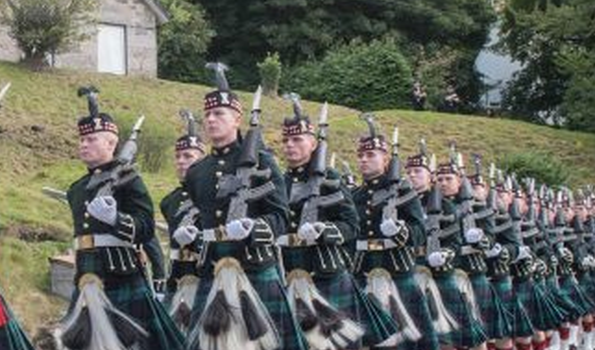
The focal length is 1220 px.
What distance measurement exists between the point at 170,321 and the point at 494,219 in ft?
17.4

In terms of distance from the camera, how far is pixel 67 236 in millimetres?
16148

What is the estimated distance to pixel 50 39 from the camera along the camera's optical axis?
1444 inches

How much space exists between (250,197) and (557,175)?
22.9 meters

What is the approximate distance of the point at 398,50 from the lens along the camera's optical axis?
4902cm

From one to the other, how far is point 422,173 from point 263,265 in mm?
3514

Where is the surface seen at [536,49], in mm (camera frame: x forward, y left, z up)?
(49487, -9663, 5070)

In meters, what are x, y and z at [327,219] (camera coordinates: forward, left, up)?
(8.77, -0.22, -0.32)

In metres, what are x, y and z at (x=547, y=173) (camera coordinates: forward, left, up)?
(28.99, -5.95, 0.04)

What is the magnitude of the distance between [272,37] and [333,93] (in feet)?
23.4

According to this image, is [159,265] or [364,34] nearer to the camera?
[159,265]

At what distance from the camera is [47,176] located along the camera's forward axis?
22.0 meters

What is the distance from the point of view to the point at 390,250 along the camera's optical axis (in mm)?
9792

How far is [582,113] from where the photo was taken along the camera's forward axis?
40295 millimetres

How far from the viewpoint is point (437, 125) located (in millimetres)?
37397

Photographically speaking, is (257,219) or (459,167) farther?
(459,167)

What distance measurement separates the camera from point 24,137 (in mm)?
28899

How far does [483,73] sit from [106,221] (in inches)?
1985

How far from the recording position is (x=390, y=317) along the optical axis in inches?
366

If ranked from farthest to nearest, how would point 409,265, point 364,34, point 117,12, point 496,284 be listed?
1. point 364,34
2. point 117,12
3. point 496,284
4. point 409,265

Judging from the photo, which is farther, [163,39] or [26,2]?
[163,39]

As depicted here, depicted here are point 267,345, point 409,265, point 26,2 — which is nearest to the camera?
point 267,345

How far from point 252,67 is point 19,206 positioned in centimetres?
3586
